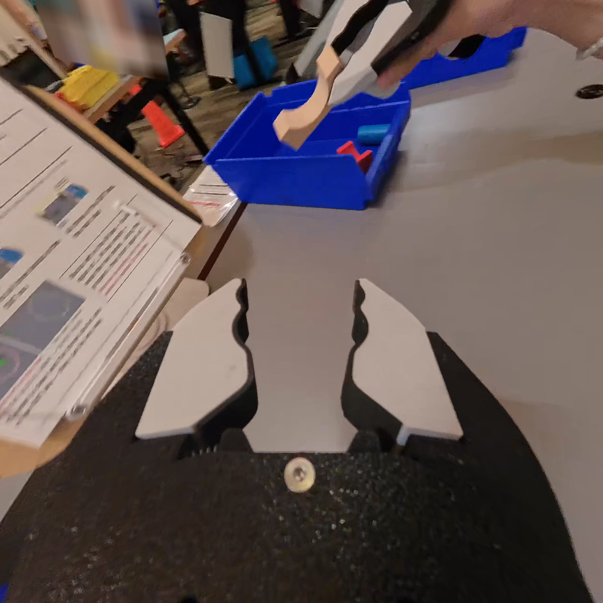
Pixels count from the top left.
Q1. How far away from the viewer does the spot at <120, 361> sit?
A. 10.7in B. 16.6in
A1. A

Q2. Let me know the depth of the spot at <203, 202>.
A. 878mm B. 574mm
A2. B

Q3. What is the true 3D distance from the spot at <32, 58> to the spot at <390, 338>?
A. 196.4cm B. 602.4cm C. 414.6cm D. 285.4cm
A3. D

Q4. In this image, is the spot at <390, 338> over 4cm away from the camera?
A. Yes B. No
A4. A

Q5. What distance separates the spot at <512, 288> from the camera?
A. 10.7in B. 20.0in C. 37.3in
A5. A

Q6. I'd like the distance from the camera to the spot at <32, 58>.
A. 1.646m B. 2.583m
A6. A

